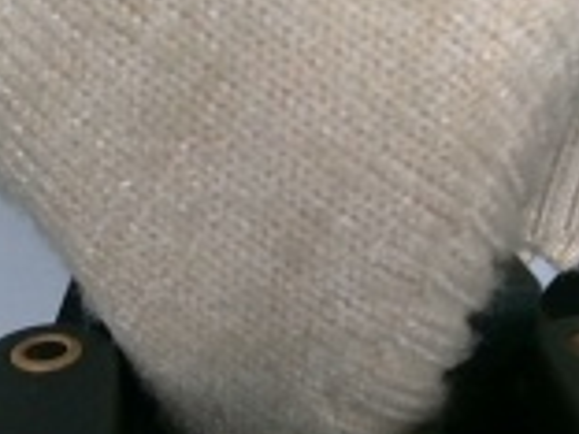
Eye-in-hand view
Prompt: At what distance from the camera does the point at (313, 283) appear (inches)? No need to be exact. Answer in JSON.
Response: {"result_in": 3}

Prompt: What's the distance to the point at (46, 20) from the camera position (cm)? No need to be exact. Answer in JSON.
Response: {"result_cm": 8}

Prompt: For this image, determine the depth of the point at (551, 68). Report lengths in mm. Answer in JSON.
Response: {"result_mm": 76}

